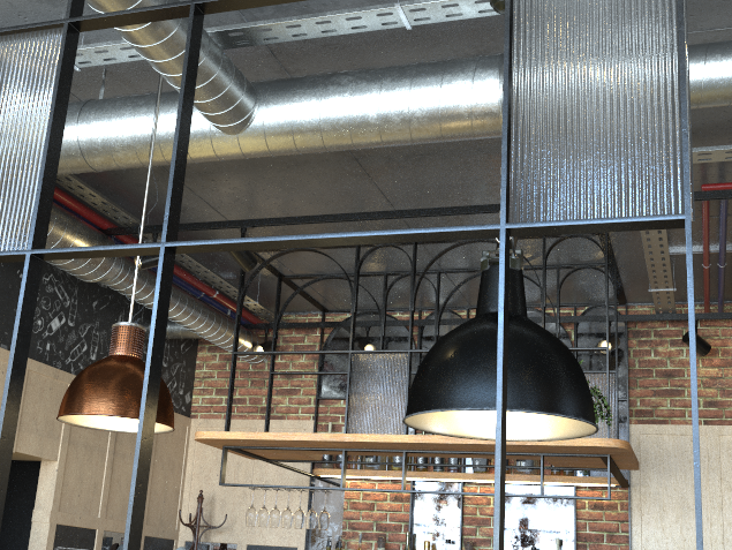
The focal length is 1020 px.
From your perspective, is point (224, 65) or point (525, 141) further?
point (224, 65)

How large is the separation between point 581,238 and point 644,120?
148 inches

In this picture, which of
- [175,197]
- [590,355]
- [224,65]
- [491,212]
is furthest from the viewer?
[590,355]

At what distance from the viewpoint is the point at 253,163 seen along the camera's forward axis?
4.86m

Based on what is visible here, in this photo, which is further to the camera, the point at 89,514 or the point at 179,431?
the point at 179,431

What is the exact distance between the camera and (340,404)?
7198 millimetres

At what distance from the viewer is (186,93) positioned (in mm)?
2268

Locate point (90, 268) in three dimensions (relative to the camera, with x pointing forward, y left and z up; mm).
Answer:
(5300, 1453, 37)

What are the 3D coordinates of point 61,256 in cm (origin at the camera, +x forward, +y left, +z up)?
(226, 69, 4)

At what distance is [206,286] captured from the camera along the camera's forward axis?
656 centimetres

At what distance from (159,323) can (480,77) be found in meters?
1.64

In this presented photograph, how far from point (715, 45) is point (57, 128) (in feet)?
6.61

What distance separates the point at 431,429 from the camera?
9.79ft

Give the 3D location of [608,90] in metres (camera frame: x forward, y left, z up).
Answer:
(1.97, -0.46, 0.35)

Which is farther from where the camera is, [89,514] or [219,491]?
[219,491]

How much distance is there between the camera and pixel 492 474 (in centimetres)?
660

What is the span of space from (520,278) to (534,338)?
0.25m

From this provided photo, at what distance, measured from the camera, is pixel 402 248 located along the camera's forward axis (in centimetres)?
596

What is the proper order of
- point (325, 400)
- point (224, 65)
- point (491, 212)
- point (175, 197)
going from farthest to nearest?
point (325, 400) > point (491, 212) > point (224, 65) > point (175, 197)

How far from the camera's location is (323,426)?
7185 millimetres

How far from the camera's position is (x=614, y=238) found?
5.59m

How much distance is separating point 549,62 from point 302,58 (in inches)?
77.8

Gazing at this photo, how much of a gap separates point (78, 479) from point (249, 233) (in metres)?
1.85
